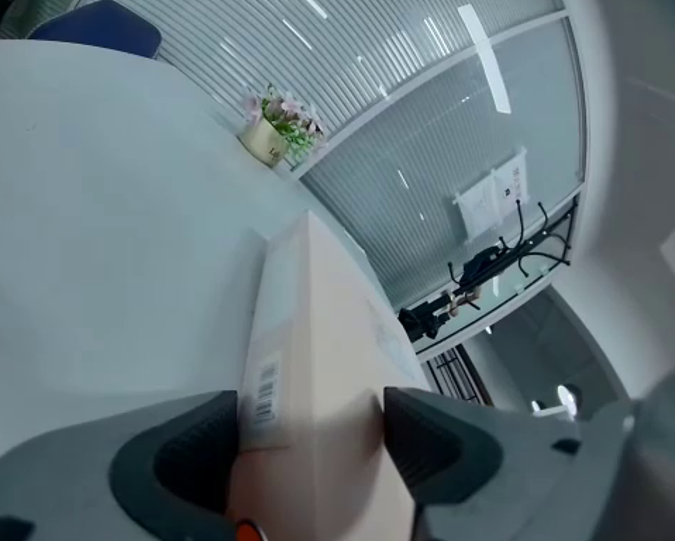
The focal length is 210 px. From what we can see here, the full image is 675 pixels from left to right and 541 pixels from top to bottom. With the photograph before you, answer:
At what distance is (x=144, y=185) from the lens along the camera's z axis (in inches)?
4.67

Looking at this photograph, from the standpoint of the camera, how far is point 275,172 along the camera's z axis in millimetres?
499

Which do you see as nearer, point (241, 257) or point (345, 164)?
point (241, 257)

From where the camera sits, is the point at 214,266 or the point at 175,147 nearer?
the point at 214,266

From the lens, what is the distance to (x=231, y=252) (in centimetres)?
16.9

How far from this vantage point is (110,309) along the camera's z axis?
6.4 cm

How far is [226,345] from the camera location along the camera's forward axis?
0.111 meters

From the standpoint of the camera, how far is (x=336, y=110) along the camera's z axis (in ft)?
2.015

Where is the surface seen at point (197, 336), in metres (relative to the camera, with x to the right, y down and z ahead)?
(-0.076, 0.036, 0.098)

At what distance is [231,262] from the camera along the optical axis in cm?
16.1

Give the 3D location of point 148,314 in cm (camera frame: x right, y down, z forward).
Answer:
(-9.3, 2.1, 7.9)

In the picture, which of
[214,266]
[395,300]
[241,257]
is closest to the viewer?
[214,266]

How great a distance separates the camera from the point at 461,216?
98.3cm

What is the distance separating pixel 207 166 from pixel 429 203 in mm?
914

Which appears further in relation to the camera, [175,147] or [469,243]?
[469,243]

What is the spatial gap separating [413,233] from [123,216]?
1.051 meters

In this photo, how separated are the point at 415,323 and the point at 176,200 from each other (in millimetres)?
957

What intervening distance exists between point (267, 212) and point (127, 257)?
8.78 inches

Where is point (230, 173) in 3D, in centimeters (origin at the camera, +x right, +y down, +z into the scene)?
(-14.7, -14.0, 26.4)

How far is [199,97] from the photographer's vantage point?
0.380 m

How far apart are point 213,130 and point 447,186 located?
91.0 cm

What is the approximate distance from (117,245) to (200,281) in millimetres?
56

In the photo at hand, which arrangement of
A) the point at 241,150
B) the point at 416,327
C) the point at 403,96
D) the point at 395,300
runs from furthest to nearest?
the point at 395,300 > the point at 416,327 > the point at 403,96 > the point at 241,150
